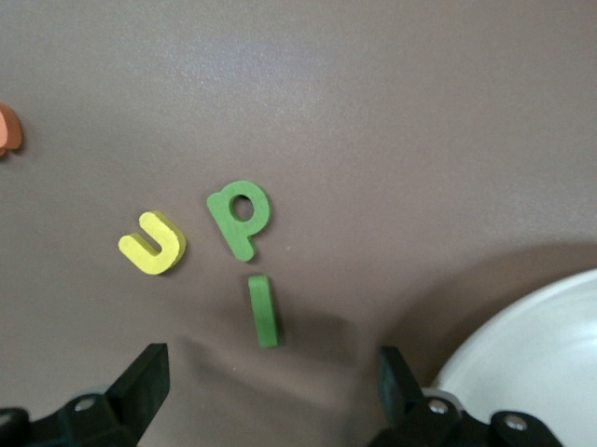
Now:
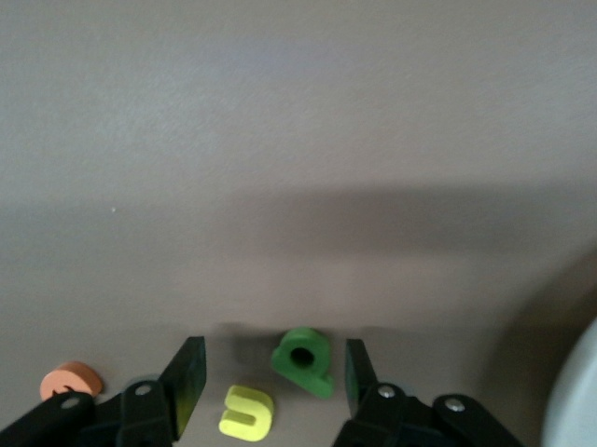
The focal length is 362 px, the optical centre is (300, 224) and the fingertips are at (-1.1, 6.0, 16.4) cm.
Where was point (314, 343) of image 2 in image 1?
[261, 198]
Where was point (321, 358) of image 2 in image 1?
[258, 217]
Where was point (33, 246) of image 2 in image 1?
out of view
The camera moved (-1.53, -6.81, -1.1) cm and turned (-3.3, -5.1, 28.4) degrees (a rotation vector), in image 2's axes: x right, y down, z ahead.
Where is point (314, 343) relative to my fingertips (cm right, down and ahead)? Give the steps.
In image 1: (261, 198)
Lens distortion: small
Corrected for the turn = (261, 198) rotated by (3.3, 5.1, -28.4) degrees = (279, 192)
Disparity in y = 192 − 343 = -151 px
Pixels from centre = 192 − 224 = -32 px
Depth = (focal length × move down − pixels from centre × move ahead) / disparity = (362 × (-6.81) − (-32) × (-1.1)) / (-151) = (-2465.22 − 35.2) / (-151) = -2500.42 / (-151) = 16.6 cm
Right of the camera = (x − centre x) × depth / focal length = (314 − 300) × 16.6 / 362 = 0.6 cm
Down from the camera = (y − centre y) × depth / focal length = (343 − 224) × 16.6 / 362 = 5.5 cm
From the fingertips = (right, down, depth) − fingertips = (0.6, 5.5, 16.6) − (-1.1, 6.0, 16.4) = (1.7, -0.5, 0.2) cm
Would closing now pinch that exact spot? yes
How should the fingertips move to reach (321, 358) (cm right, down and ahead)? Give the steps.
In image 1: (258, 217)
Lens distortion: small
Corrected for the turn = (258, 217) rotated by (3.3, 5.1, -28.4) degrees = (286, 210)
Disparity in y = 210 − 358 = -148 px
Pixels from centre = 210 − 224 = -14 px
Depth = (focal length × move down − pixels from centre × move ahead) / disparity = (362 × (-6.81) − (-14) × (-1.1)) / (-148) = (-2465.22 − 15.4) / (-148) = -2480.62 / (-148) = 16.8 cm
Right of the camera = (x − centre x) × depth / focal length = (321 − 300) × 16.8 / 362 = 1.0 cm
Down from the camera = (y − centre y) × depth / focal length = (358 − 224) × 16.8 / 362 = 6.2 cm
From the fingertips = (right, down, depth) − fingertips = (1.0, 6.2, 16.8) − (-1.1, 6.0, 16.4) = (2.1, 0.2, 0.4) cm
Would closing now pinch that exact spot? maybe
